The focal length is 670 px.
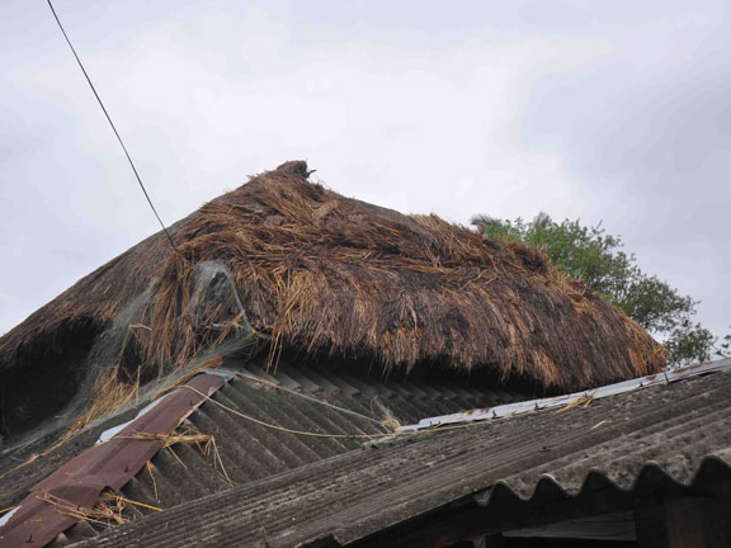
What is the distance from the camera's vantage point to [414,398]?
5652mm

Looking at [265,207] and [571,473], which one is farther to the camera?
[265,207]

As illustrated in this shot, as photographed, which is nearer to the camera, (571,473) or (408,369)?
(571,473)

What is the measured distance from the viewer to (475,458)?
8.77ft

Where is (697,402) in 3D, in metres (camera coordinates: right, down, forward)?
(1.18, 0.46, 2.39)

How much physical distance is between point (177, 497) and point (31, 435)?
164 inches

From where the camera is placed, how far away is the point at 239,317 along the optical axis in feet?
16.3

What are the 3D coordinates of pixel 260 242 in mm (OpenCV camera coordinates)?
(-923, -274, 5922)

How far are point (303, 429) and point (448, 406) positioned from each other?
5.58 ft

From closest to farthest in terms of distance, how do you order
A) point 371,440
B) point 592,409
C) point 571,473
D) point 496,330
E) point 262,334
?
point 571,473 → point 592,409 → point 371,440 → point 262,334 → point 496,330

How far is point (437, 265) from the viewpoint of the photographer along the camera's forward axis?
269 inches

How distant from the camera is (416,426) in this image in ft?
14.6

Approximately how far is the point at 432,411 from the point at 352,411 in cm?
87

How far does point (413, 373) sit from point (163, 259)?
2.60 m

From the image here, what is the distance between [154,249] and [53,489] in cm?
382

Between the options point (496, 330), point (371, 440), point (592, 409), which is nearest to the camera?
point (592, 409)

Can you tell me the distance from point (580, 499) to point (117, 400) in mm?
4470

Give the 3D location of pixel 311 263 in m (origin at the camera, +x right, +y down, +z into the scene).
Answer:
(-0.47, -0.09, 5.88)

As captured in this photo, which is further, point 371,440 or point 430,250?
point 430,250

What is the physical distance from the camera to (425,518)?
2172 millimetres

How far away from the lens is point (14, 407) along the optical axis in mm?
7449

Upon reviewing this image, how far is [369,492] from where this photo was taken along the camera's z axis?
105 inches

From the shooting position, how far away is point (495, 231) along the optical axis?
619 inches
